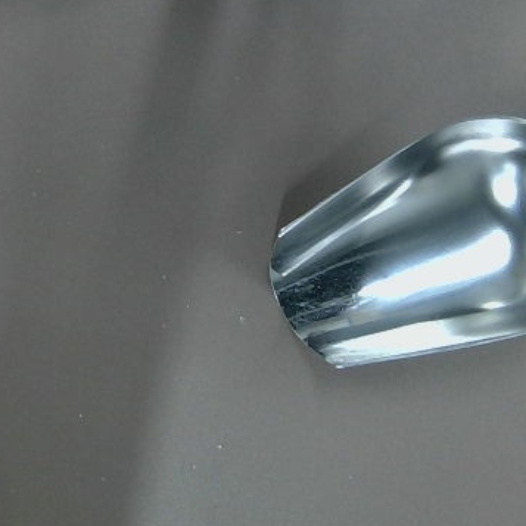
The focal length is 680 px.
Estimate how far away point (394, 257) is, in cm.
32.3
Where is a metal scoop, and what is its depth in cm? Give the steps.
Position in the image: (447, 243)
Edges: (453, 125), (494, 341)
Size in pixels = √((494 - 453)² + (341 - 125)²) = 220 px
Physical size ≈ 9.9 cm
Depth = focal length × physical size / size in pixels = 680 × 9.9 / 220 = 30.6 cm
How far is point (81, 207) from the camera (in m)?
0.345
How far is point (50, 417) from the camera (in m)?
0.342
